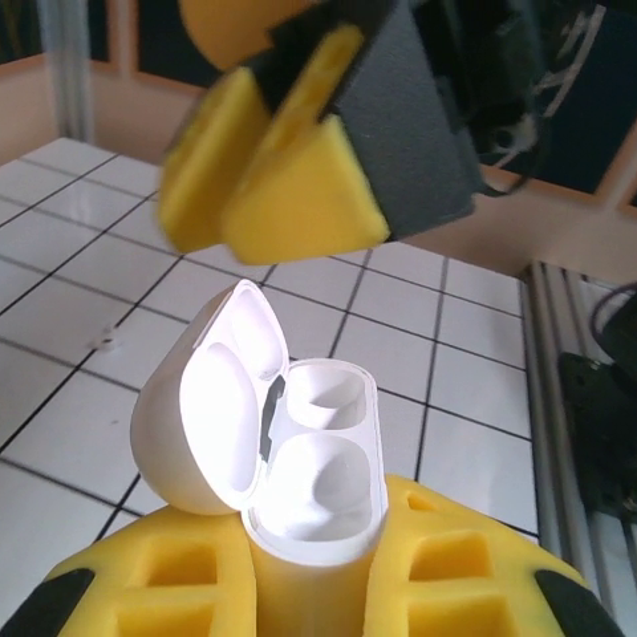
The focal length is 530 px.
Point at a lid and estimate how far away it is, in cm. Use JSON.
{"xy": [206, 405], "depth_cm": 7.6}
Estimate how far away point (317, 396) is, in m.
0.110
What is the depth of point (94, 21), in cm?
73.4
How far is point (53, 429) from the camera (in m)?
0.401
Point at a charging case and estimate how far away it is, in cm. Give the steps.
Location: (242, 430)
Edges: (165, 358), (381, 525)
Apparent size = √((381 − 165)² + (525 − 358)²) = 273 px
Actual size ≈ 3.8 cm
Depth = focal length × actual size / apparent size = 530 × 3.8 / 273 = 7.4 cm
